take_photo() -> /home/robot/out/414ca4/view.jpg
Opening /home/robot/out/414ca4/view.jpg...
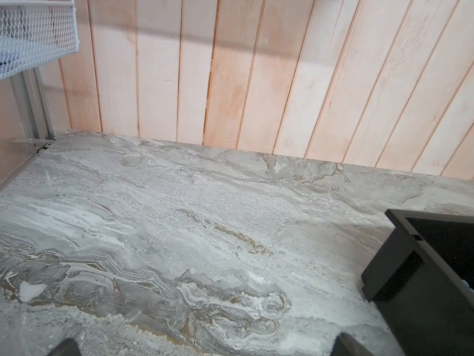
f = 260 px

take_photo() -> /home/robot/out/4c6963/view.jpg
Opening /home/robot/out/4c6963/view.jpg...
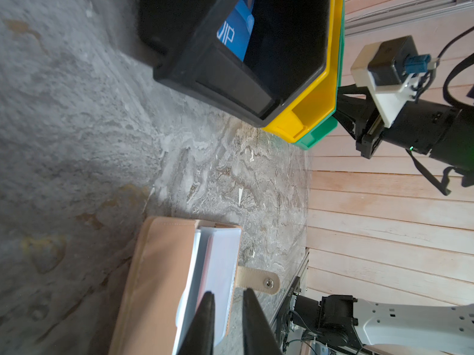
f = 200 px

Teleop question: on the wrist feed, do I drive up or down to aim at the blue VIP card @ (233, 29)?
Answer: up
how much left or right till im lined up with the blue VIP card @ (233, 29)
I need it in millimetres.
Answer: right by 6
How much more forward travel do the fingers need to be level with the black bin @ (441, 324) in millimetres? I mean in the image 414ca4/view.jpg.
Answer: 62
